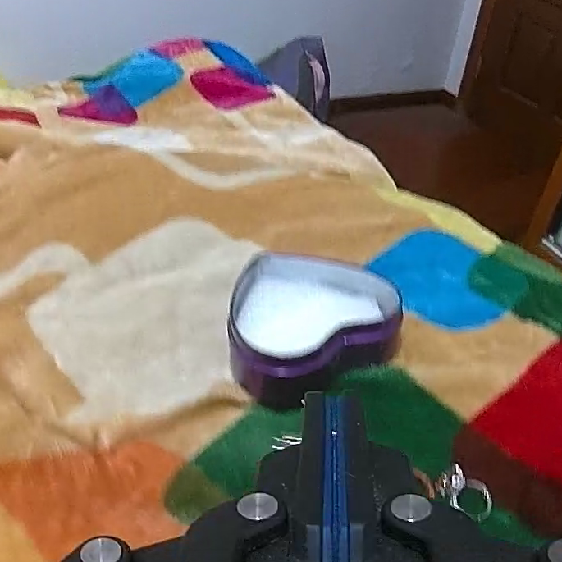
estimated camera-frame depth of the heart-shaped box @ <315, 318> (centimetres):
28.5
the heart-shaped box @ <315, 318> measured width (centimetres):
9.5
